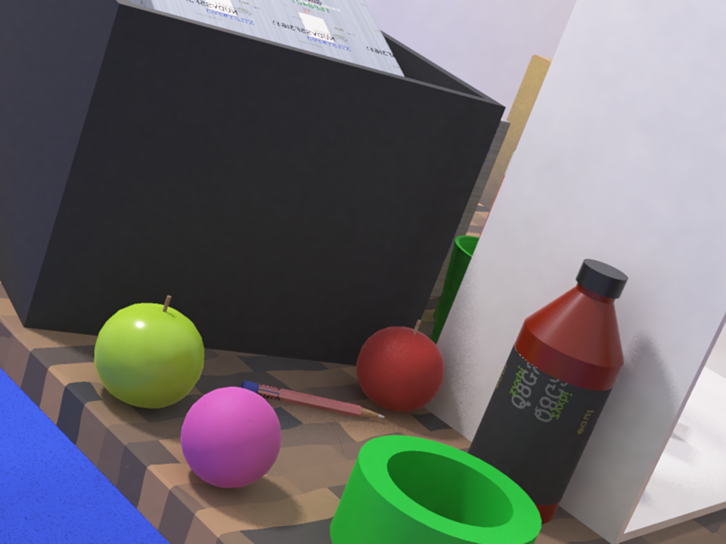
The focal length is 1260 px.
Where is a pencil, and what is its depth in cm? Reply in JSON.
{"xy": [308, 400], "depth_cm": 85.6}
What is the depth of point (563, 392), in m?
0.782
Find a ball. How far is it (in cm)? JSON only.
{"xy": [231, 437], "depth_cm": 68.9}
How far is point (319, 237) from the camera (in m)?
0.893
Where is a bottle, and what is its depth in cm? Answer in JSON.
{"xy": [554, 387], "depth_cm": 78.2}
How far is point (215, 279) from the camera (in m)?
0.870
